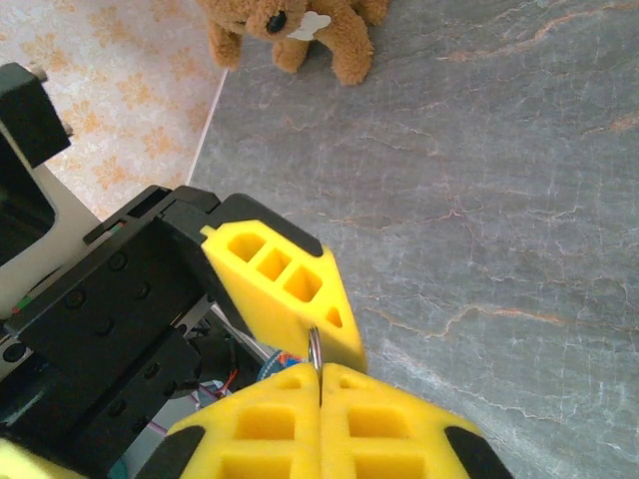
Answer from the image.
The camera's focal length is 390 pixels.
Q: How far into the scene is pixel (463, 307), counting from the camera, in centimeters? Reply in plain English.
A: Looking through the camera, pixel (463, 307) is about 37.4 cm away.
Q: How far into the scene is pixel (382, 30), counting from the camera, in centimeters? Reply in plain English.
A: In camera coordinates, pixel (382, 30) has a depth of 45.9 cm.
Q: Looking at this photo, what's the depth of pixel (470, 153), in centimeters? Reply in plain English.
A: Pixel (470, 153) has a depth from the camera of 38.3 cm.
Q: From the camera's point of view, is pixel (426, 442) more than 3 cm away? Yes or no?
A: yes
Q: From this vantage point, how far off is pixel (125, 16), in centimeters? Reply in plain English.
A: Along the camera's viewing axis, pixel (125, 16) is 57.7 cm out.
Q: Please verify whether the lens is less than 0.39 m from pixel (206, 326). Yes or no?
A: no
